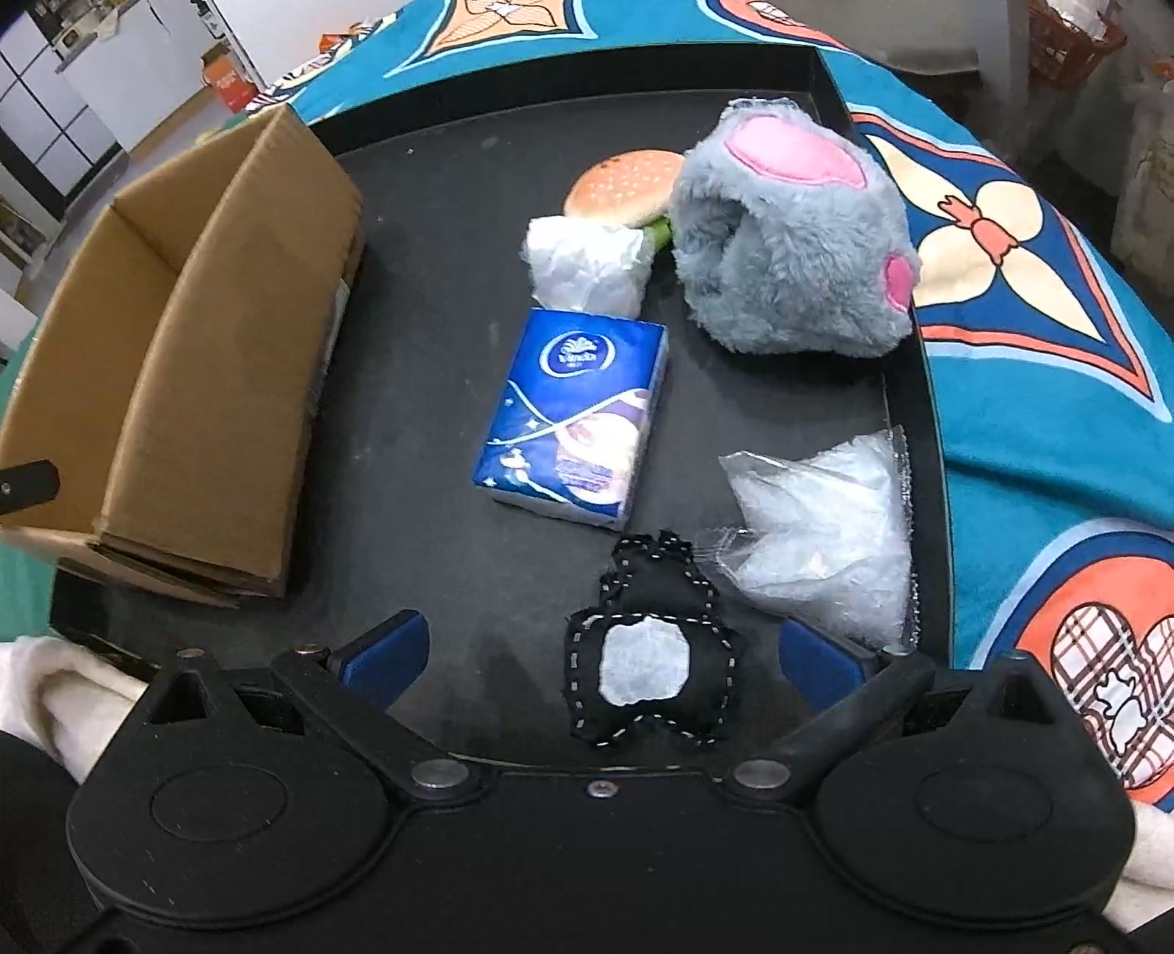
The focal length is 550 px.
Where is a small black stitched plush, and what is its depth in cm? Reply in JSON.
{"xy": [650, 661], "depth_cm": 14.8}
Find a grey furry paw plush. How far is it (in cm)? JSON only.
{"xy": [797, 235], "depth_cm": 13.2}
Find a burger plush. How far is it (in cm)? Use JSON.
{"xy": [624, 184], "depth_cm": 19.1}
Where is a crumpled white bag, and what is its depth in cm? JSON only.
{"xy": [588, 268], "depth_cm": 17.7}
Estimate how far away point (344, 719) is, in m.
0.065
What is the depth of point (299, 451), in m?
0.188
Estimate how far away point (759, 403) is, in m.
0.186
